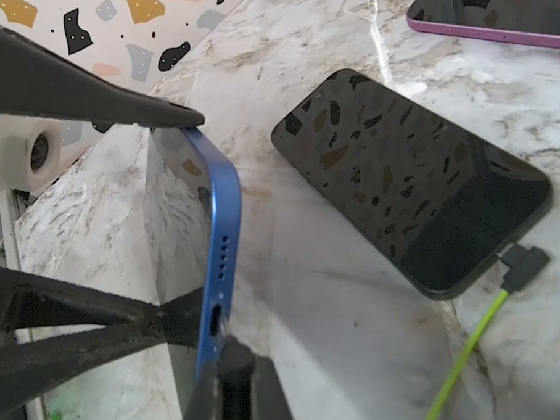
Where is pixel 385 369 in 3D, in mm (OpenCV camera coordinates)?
(41, 58, 183)

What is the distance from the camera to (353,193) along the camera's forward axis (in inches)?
8.88

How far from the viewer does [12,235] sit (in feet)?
1.228

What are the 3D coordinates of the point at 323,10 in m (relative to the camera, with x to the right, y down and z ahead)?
(0.037, -0.162, 0.346)

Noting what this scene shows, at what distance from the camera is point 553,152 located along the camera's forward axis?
19.9 centimetres

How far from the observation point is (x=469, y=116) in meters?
0.227

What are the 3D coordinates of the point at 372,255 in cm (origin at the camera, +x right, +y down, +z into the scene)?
(4.3, 1.9, 21.0)

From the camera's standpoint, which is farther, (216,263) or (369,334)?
(369,334)

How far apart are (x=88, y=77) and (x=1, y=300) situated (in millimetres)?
88

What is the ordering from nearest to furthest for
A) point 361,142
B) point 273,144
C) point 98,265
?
point 361,142, point 273,144, point 98,265

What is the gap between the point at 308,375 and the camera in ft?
0.638

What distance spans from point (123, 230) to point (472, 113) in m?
0.241

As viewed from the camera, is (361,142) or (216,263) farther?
(361,142)

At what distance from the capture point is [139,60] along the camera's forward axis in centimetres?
47.6

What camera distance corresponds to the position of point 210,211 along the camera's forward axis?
0.112 meters

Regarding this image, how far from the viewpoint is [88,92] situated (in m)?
0.108

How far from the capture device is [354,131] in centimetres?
24.5

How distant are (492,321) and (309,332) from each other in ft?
0.245

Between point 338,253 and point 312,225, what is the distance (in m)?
0.023

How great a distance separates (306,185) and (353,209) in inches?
1.58

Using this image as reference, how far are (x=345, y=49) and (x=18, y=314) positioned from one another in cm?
25.8

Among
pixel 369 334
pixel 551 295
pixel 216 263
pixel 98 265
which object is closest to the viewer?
pixel 216 263

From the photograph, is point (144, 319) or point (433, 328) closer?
point (144, 319)
